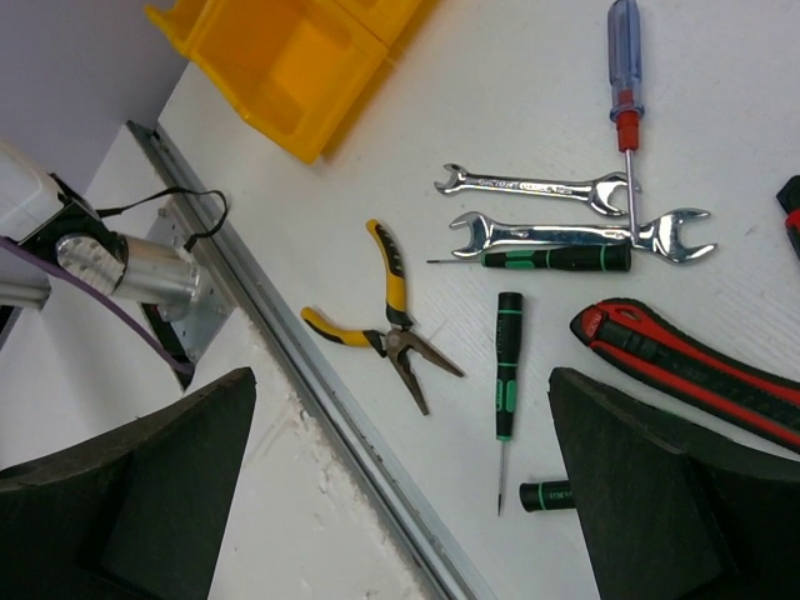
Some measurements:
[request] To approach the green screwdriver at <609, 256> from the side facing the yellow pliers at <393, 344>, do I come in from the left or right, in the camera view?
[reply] left
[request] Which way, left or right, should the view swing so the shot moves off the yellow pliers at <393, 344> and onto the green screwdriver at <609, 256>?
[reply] right
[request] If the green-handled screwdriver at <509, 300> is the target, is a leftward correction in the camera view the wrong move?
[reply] yes
